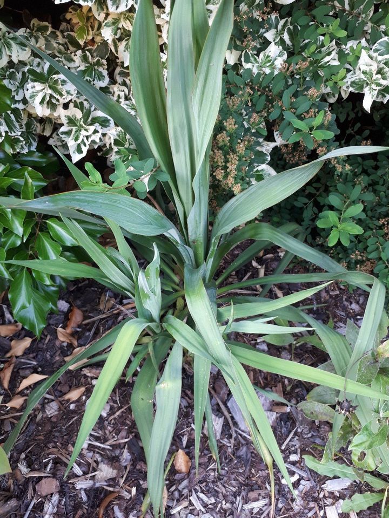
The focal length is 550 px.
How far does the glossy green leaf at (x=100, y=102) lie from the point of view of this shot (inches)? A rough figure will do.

38 inches

